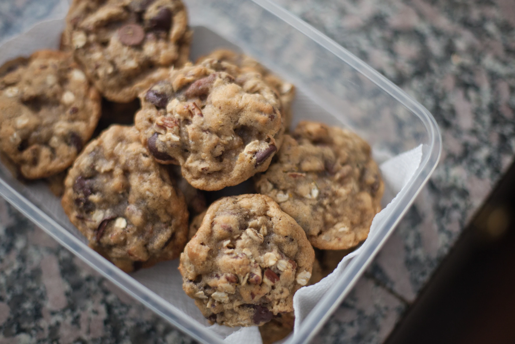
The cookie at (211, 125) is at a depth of 26 cm.
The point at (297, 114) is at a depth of 33 cm.
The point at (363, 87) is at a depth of 32 cm.
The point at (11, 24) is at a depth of 35 cm.
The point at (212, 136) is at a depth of 26 cm.
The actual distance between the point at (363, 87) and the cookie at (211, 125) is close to 11 cm.
